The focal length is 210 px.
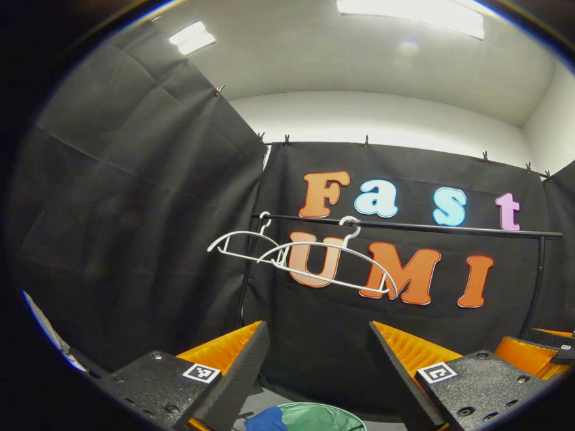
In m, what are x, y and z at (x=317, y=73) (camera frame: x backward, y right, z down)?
(-1.974, 0.270, -1.977)

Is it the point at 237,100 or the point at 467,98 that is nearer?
the point at 467,98

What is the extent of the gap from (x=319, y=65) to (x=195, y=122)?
192.1 cm

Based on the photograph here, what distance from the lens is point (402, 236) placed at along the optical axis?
2.845 ft

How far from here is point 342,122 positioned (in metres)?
2.021

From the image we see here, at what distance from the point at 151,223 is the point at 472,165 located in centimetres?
157.0

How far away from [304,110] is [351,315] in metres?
2.473

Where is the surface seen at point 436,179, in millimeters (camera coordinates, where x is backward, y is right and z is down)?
(-872, 762, -223)

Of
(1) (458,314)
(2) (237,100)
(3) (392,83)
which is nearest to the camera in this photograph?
(1) (458,314)

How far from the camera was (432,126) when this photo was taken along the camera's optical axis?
1.641 meters

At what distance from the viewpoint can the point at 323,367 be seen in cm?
81.1

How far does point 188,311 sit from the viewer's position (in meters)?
0.841

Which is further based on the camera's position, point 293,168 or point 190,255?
point 293,168

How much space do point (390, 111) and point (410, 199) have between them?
1633 millimetres

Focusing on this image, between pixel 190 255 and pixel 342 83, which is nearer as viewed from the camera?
pixel 190 255

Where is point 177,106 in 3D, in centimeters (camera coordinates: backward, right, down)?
(-73.0, -52.8, -55.8)

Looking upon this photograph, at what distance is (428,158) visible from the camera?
3.078ft

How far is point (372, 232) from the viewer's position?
3.093ft

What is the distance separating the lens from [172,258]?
0.807 metres

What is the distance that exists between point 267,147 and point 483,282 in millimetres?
1658

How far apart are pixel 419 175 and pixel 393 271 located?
0.594 metres

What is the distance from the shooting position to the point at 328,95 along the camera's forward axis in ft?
7.380

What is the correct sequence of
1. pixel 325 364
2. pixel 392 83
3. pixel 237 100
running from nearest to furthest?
pixel 325 364 → pixel 392 83 → pixel 237 100
